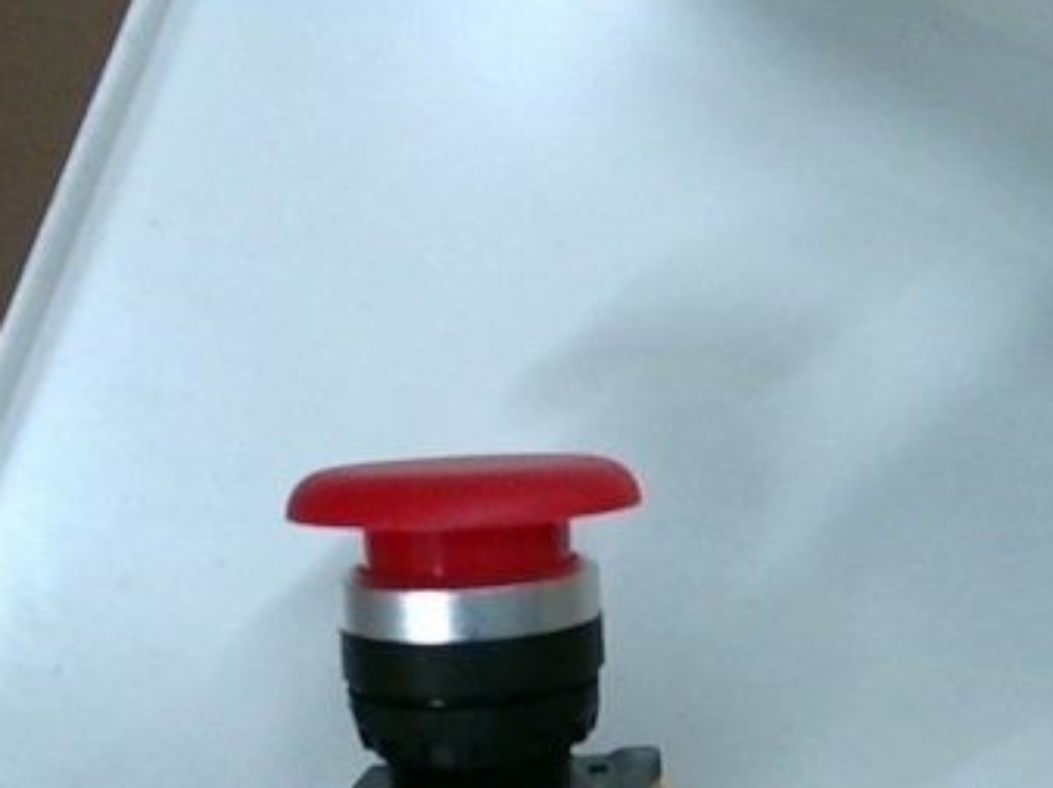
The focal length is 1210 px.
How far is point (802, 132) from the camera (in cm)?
18.0
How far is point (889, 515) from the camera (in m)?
0.19
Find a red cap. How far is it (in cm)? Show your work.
Location: (453, 521)
Endpoints: (461, 460), (468, 587)
Size in the image = √((468 - 461)² + (587 - 460)²) = 127 px
Actual size ≈ 1.3 cm
Distance from the camera = focal length × actual size / size in the image = 1210 × 1.3 / 127 = 12.4 cm
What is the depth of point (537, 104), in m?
0.18
